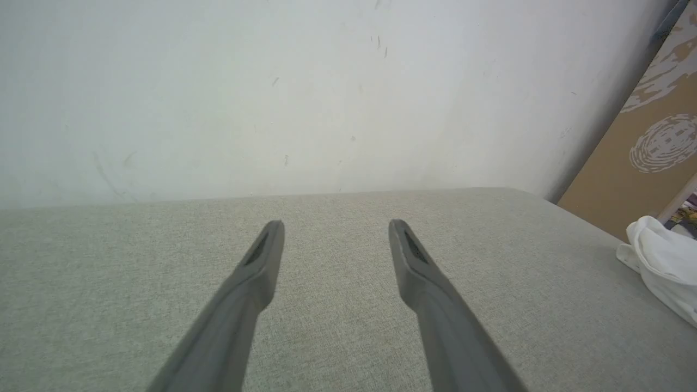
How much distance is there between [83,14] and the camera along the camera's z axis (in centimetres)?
27.5

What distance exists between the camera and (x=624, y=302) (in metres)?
0.247

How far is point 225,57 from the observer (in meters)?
0.356

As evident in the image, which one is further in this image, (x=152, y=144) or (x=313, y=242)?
(x=152, y=144)

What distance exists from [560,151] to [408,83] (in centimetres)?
72.0

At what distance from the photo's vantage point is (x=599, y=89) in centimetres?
77.5

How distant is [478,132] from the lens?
657 mm

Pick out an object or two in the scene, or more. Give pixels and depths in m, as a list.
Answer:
- pale wall (272, 98): 0.410 m

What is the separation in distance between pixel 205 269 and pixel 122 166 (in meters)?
0.279

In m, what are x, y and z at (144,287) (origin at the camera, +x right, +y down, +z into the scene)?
(-0.142, 0.069, 0.185)

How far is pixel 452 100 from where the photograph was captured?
0.567 metres

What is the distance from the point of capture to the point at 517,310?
0.712 feet

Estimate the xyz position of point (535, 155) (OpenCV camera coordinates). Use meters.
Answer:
(0.594, -0.104, 0.828)

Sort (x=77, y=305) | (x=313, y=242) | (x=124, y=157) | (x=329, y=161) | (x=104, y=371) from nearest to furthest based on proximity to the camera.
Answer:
(x=104, y=371), (x=77, y=305), (x=313, y=242), (x=124, y=157), (x=329, y=161)

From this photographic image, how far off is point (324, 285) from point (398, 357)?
71mm

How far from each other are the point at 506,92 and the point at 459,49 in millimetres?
201

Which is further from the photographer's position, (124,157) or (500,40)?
(500,40)

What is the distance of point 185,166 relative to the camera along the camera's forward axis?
0.407 m
